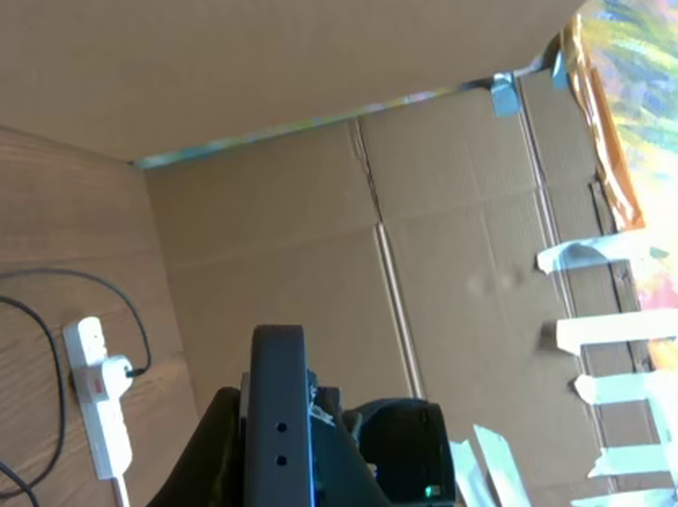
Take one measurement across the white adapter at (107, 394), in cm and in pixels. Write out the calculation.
Physical size: about 20.8 cm
Edge pixels: (89, 317), (126, 470)
Size in pixels = sqrt((126 - 89)^2 + (470 - 317)^2) = 157 px
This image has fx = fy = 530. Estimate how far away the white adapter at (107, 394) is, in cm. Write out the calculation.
Distance = focal length * physical size / size in pixels = 530 * 20.8 / 157 = 70.2 cm
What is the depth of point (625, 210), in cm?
95.2
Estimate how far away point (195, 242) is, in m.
1.062
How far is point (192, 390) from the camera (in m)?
1.056
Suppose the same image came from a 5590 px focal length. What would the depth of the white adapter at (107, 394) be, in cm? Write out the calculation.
Distance = focal length * physical size / size in pixels = 5590 * 20.8 / 157 = 740.6 cm
